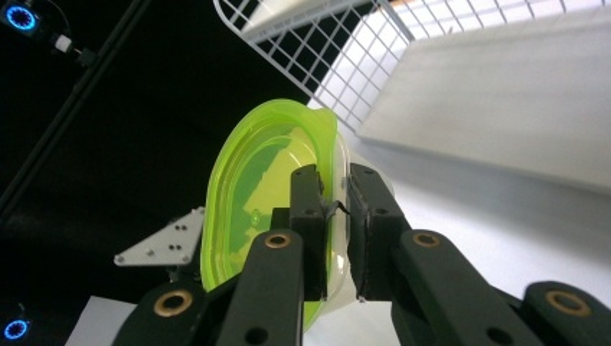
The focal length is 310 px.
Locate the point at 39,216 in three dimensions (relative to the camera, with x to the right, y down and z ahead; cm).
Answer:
(-85.2, 14.3, 99.8)

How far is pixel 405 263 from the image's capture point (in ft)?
0.22

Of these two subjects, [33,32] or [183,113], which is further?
[183,113]

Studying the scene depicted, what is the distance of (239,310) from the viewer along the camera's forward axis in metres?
0.05

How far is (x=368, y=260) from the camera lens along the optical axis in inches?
3.16

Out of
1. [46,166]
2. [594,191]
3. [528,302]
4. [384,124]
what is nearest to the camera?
[528,302]

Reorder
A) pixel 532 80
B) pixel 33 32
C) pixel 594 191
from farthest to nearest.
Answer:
pixel 33 32
pixel 532 80
pixel 594 191

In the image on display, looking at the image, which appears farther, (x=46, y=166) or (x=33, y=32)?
(x=46, y=166)

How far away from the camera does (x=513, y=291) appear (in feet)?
0.70

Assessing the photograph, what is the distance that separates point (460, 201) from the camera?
10.79 inches

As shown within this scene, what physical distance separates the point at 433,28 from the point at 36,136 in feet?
3.67

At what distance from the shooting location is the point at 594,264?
190mm

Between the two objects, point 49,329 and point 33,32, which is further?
point 49,329

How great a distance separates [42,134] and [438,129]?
1.13 meters

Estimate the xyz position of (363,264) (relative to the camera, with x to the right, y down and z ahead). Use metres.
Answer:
(0.015, 0.024, 0.081)

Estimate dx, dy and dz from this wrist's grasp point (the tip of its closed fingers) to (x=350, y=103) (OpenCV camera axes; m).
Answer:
(0.062, -0.114, 0.374)

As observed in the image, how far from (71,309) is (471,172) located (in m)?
1.39

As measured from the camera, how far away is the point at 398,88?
39.0 centimetres

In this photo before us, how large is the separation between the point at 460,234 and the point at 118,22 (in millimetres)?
1117

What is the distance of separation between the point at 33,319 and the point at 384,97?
54.14 inches

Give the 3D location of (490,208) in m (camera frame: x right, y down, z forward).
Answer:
(0.150, 0.029, 0.252)

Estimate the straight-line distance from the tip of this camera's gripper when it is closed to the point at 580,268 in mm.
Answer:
190

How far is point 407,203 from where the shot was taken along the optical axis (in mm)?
317

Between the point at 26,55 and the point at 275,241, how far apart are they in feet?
3.90

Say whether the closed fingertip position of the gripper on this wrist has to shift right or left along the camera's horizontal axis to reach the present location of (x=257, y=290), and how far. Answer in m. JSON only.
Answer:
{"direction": "left", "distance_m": 0.018}

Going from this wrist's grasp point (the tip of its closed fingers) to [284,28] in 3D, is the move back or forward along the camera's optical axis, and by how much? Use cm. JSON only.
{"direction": "forward", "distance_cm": 13.6}

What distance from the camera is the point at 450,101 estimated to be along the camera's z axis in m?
0.32
